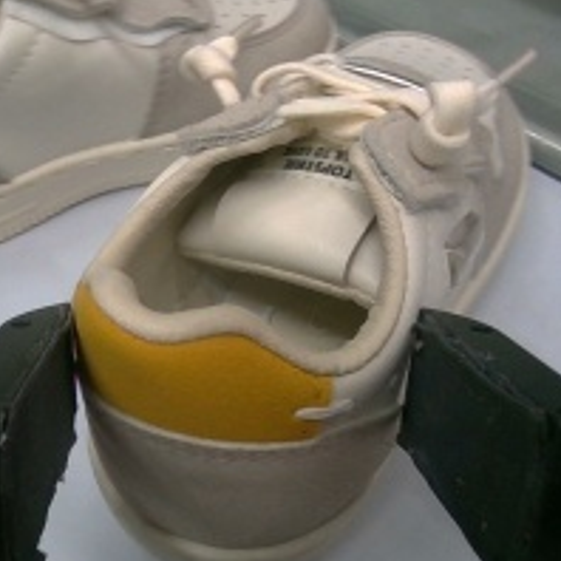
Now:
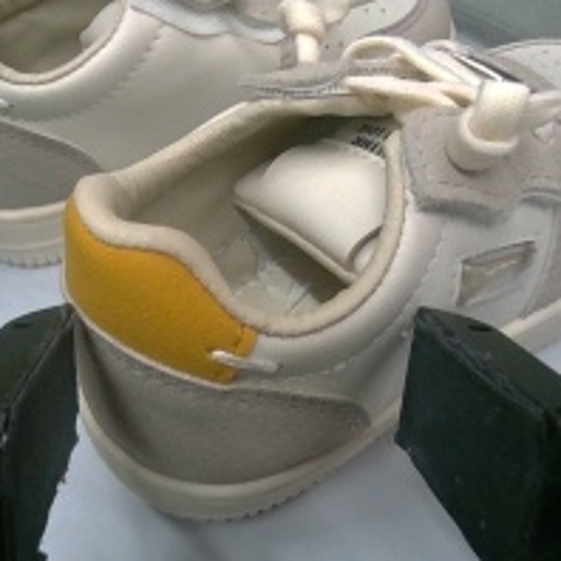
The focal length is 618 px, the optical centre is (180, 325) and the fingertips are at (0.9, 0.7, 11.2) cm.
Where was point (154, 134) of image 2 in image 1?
[44, 132]
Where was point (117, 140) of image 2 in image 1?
[8, 138]
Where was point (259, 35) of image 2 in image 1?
[136, 39]
